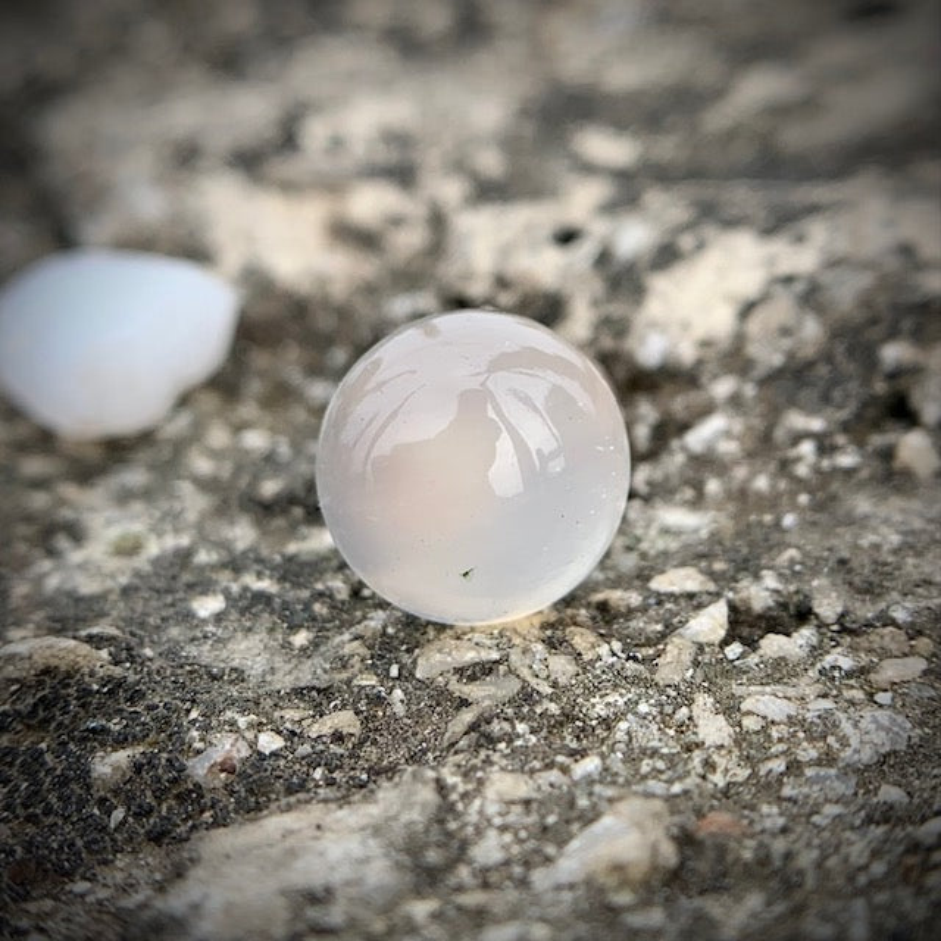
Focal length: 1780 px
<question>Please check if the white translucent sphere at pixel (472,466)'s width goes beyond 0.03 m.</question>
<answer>No</answer>
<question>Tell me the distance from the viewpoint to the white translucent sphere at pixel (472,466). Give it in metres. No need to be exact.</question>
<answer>Its depth is about 0.09 m.</answer>
